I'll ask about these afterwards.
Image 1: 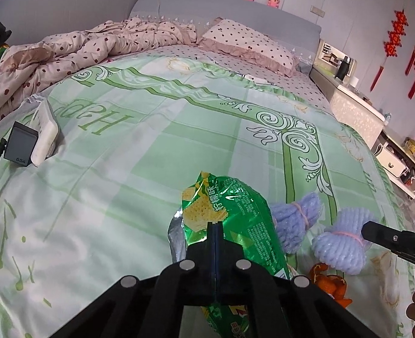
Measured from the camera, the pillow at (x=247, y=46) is 1154 mm away.
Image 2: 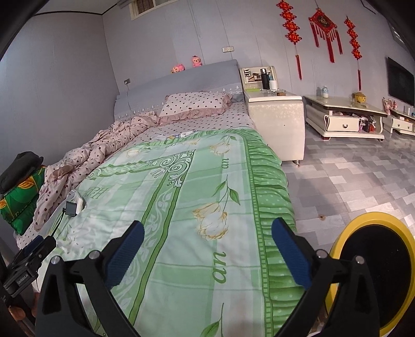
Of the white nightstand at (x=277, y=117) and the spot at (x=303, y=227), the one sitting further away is the white nightstand at (x=277, y=117).
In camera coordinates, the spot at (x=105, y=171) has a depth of 772 mm.
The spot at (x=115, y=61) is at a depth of 1890 mm.
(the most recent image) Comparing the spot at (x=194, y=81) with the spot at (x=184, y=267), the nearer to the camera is the spot at (x=184, y=267).
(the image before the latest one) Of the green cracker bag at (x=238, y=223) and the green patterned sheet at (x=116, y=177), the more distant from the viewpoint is the green patterned sheet.
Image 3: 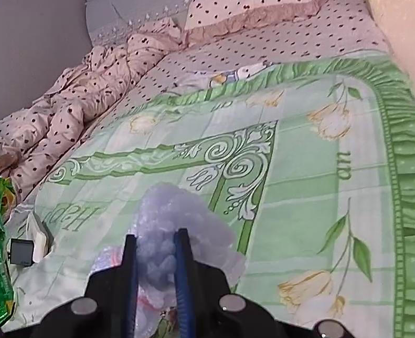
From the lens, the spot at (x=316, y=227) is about 418 mm away.
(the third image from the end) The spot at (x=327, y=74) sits 1076 mm from the camera.
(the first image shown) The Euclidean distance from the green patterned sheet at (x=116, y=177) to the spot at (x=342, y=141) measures 519 mm.
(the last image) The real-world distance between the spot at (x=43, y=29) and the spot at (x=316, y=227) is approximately 2362 mm.
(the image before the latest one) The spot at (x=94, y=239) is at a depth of 377 mm.
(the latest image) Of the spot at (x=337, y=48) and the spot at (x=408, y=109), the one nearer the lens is the spot at (x=408, y=109).
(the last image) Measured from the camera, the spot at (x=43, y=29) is 2009 mm away.
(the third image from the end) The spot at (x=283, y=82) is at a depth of 951 mm.
